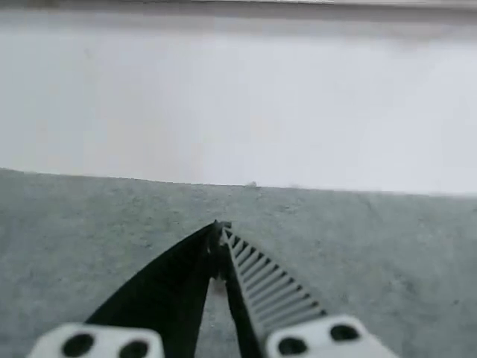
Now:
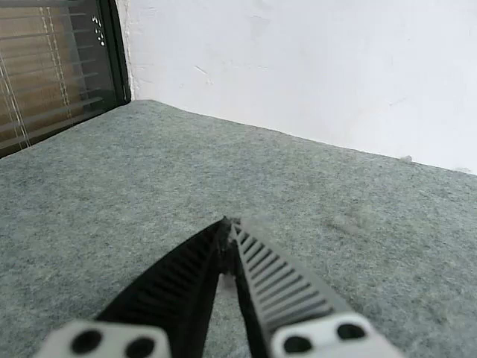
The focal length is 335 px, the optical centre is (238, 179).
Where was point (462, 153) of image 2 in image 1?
[291, 172]
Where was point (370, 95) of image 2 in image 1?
[208, 134]
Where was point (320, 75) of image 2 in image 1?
[160, 121]
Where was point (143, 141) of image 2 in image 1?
out of view
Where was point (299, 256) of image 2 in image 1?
hidden
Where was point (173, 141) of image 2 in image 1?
[9, 209]
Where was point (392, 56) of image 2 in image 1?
[217, 99]
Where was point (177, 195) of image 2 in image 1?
[16, 270]
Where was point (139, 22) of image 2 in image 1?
out of view
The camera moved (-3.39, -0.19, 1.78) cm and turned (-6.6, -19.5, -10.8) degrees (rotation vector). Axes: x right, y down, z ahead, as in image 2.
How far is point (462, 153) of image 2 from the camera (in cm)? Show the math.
In image 1: (291, 172)
Lens distortion: small
Without the rotation = (291, 172) rotated by (6.6, 19.5, 10.8) degrees = (425, 153)
Parallax in x = 425 − 462 = -37 px
Pixels from centre = 425 − 238 = 187 px
Depth = (focal length × move right − pixels from centre × move ahead) ÷ parallax = (335 × (-3.39) − 187 × 1.78) ÷ (-37) = (-1135.65 − 332.86) ÷ (-37) = -1468.51 ÷ (-37) = 39.7 cm
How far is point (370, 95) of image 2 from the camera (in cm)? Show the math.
In image 1: (208, 134)
Lens distortion: small
Without the rotation = (208, 134) rotated by (6.6, 19.5, 10.8) degrees = (338, 98)
Parallax in x = 338 − 370 = -32 px
Pixels from centre = 338 − 238 = 100 px
Depth = (focal length × move right − pixels from centre × move ahead) ÷ parallax = (335 × (-3.39) − 100 × 1.78) ÷ (-32) = (-1135.65 − 178) ÷ (-32) = -1313.65 ÷ (-32) = 41.1 cm
